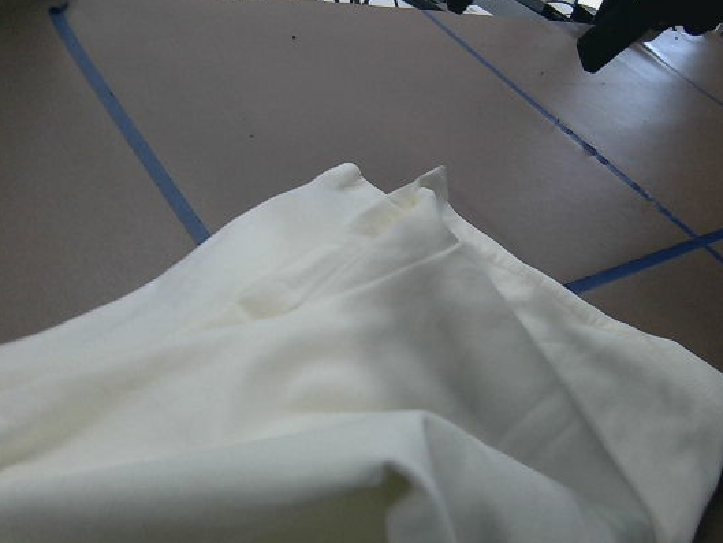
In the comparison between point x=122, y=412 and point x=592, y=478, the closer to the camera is point x=122, y=412.
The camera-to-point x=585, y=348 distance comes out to 34.2 centimeters.
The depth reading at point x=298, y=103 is 47.1 centimeters.
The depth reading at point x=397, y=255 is 36.3 centimeters.
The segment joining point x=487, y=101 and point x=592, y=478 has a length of 40.1 centimeters.
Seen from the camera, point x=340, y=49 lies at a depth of 56.8 centimeters.
